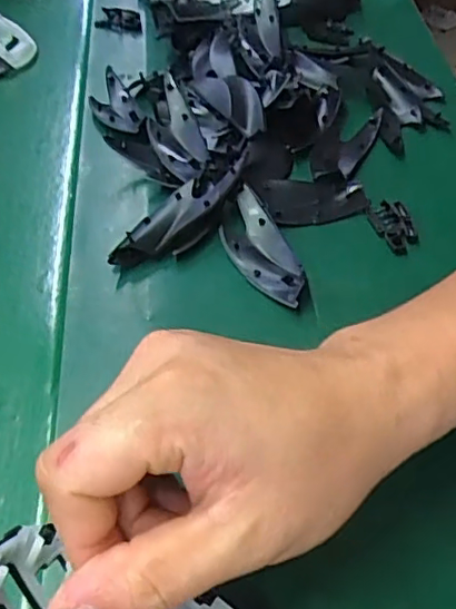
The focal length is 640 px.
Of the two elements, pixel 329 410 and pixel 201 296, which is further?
pixel 201 296

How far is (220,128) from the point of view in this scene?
1.466 feet

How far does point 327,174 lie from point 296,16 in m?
0.215

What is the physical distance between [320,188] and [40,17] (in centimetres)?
34.2

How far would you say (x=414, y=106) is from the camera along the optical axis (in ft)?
1.582

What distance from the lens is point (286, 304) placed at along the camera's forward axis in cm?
36.7

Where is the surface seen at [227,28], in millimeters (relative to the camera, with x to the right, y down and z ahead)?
(0, -227, 543)

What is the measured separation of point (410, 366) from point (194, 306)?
0.164 metres

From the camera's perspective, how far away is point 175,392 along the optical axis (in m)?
0.194

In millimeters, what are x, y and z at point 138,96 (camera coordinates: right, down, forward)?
(-68, -157, 494)

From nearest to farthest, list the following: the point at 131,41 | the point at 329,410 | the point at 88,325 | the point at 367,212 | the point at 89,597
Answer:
the point at 89,597, the point at 329,410, the point at 88,325, the point at 367,212, the point at 131,41

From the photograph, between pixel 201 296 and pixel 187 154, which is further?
pixel 187 154

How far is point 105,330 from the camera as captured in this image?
365 mm

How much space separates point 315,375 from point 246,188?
209mm

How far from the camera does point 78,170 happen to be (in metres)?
0.454

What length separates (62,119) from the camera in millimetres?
496

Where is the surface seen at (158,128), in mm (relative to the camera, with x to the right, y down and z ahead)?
(-48, -121, 448)

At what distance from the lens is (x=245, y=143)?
43.5 centimetres

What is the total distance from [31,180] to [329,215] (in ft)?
0.701

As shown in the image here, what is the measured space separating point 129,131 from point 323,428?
0.308m

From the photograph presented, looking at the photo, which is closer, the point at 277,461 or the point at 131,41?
the point at 277,461

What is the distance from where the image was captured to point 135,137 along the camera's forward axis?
1.472 ft

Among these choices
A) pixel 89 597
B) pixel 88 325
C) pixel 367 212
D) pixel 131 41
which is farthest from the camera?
pixel 131 41
